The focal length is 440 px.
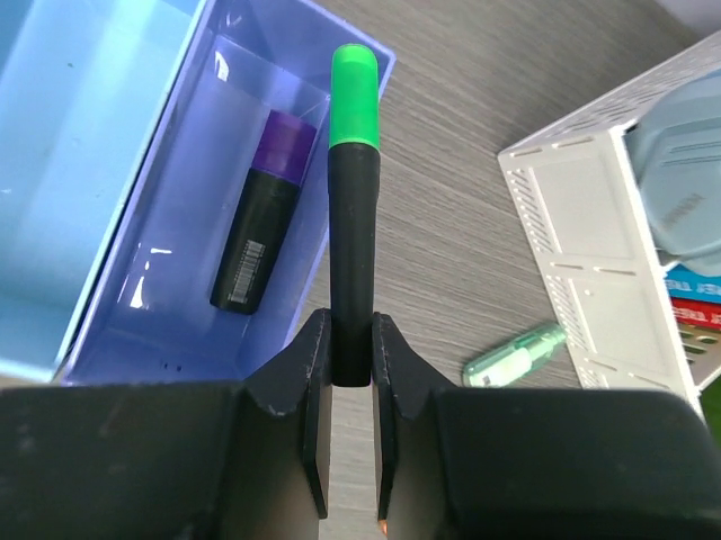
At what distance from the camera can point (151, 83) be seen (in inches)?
8.40

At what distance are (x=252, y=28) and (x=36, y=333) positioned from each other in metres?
0.161

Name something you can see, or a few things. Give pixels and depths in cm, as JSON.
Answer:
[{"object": "translucent purple tray", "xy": [169, 214], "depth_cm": 22.3}, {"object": "cylindrical green-capped highlighter", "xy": [352, 224], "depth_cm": 13.2}]

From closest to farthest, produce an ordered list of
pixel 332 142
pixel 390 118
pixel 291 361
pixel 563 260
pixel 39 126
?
pixel 291 361 < pixel 332 142 < pixel 39 126 < pixel 390 118 < pixel 563 260

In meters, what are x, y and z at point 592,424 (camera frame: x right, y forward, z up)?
(0.017, 0.032, -0.011)

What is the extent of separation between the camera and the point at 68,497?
0.096 feet

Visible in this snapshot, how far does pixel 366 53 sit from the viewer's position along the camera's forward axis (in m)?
0.141

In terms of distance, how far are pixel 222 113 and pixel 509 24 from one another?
0.642 feet

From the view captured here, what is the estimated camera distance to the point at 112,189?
0.212 m

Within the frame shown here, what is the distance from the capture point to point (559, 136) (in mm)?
257

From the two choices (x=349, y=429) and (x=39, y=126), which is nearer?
(x=39, y=126)

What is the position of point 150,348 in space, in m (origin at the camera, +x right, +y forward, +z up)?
(-0.108, 0.223, -0.040)

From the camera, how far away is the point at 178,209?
22.5 centimetres

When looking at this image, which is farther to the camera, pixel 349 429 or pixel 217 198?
pixel 349 429

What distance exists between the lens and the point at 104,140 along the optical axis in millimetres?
208

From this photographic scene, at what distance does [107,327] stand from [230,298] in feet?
0.201

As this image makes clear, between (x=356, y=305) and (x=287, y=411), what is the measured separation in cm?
6.7

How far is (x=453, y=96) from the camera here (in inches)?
10.89
